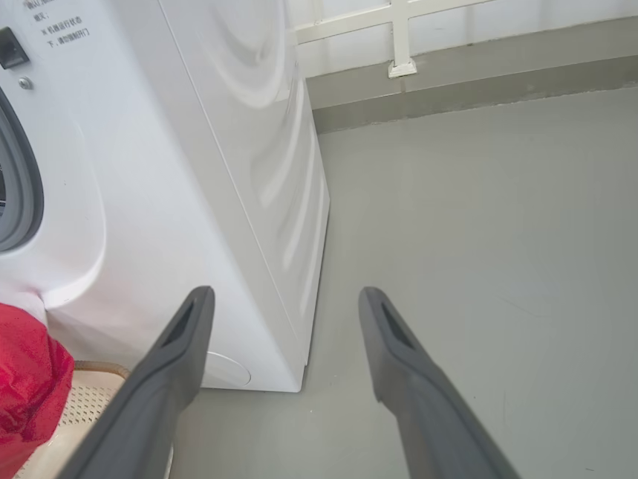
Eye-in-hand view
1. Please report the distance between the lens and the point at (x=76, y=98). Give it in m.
0.207 meters
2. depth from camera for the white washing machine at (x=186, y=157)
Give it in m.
0.236 meters
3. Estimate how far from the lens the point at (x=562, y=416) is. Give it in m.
0.409 meters
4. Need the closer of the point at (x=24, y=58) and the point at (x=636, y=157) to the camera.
the point at (x=24, y=58)
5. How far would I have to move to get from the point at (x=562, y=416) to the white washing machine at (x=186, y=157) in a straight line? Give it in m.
0.456 meters
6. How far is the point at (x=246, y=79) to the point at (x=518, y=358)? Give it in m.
0.442 meters
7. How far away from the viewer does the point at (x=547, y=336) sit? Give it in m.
0.477 meters
